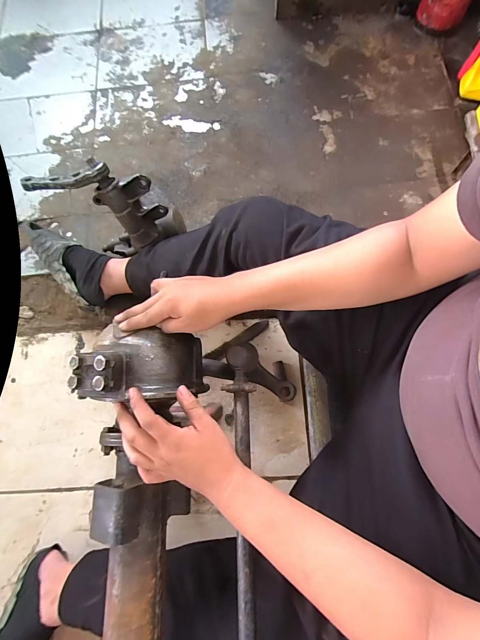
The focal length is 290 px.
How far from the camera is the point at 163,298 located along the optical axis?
15.39 inches

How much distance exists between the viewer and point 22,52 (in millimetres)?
963

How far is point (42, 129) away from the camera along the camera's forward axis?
90.9 cm

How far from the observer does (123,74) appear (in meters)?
0.97

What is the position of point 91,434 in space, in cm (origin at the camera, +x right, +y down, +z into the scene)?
(-36.6, 28.2, 72.1)

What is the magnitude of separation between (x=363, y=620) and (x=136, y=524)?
27.3cm

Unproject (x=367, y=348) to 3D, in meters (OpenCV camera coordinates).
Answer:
(0.193, 0.044, 0.440)

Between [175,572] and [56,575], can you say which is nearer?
[175,572]

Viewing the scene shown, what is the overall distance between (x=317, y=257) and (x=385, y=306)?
12.6 cm

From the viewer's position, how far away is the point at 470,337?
0.952 feet

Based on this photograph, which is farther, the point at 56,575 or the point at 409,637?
the point at 56,575

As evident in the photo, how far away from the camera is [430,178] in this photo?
2.805 ft

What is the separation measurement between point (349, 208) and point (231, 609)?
0.93 metres

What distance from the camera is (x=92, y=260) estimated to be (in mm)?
732

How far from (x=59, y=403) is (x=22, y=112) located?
0.92 metres

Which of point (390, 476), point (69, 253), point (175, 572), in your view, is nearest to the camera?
point (390, 476)

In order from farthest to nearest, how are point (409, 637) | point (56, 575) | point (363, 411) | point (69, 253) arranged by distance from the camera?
point (69, 253) > point (56, 575) > point (363, 411) > point (409, 637)

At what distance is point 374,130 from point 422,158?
0.563ft

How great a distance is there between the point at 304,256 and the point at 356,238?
0.07 m

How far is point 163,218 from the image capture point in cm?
71.3

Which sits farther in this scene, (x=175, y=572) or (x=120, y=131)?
(x=120, y=131)

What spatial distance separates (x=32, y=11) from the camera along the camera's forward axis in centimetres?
98.4

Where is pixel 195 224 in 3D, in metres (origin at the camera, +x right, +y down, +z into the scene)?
(-0.132, -0.283, 0.862)
